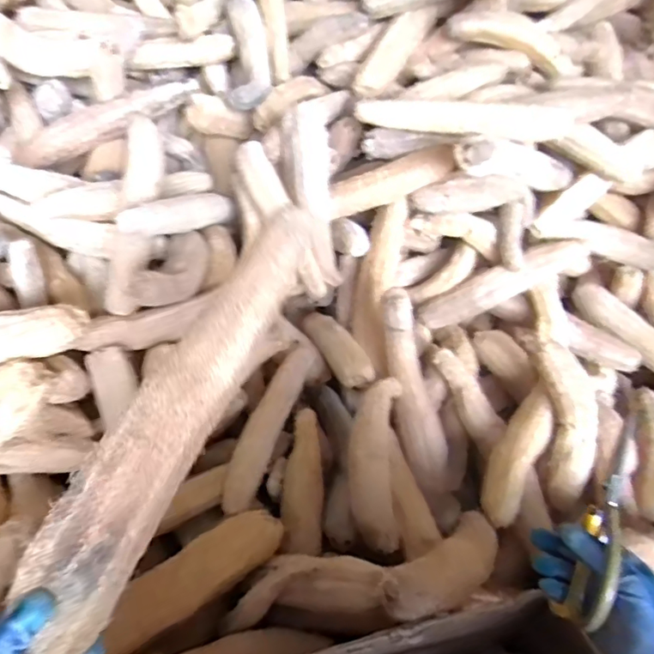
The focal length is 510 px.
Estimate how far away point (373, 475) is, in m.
0.819
